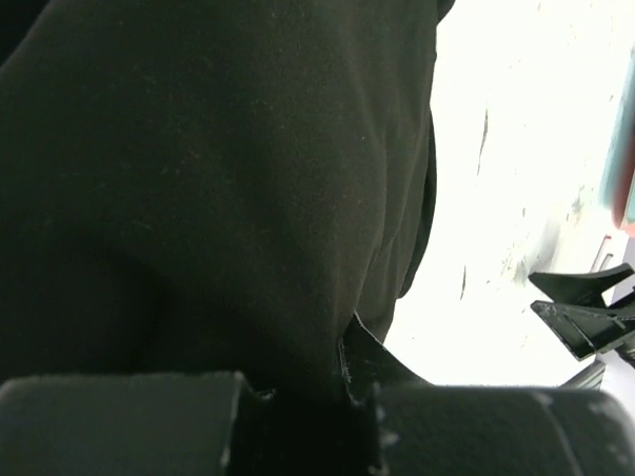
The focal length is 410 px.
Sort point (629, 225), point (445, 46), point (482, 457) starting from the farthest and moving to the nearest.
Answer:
point (629, 225)
point (445, 46)
point (482, 457)

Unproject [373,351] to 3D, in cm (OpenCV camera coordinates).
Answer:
(1.2, 2.4, 8.9)

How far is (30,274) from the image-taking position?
0.263ft

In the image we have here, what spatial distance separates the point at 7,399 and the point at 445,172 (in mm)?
421

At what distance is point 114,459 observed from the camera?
0.030 m

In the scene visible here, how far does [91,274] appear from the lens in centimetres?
8.4

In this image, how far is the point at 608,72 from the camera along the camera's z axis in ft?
1.823

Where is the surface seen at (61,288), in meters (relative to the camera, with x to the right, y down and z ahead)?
(-0.051, 0.010, 0.082)

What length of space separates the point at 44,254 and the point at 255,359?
47 millimetres

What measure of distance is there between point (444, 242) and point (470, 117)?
0.132m

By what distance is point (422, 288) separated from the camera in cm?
44.9

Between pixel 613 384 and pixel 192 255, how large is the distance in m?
1.125

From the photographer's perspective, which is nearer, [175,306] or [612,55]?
[175,306]

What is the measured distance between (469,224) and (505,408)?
0.463 meters

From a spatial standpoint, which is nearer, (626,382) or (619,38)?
(619,38)

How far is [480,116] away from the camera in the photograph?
0.424 metres

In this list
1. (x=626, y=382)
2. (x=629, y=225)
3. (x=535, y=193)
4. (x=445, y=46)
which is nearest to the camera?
(x=445, y=46)

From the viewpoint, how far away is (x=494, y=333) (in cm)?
57.7

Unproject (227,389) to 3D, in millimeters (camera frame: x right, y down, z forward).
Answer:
(-7, 12, 33)

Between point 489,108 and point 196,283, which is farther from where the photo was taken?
point 489,108

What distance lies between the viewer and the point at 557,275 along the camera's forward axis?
56.3 cm

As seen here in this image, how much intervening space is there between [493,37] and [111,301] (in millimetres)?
435

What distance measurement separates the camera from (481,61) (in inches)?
15.82
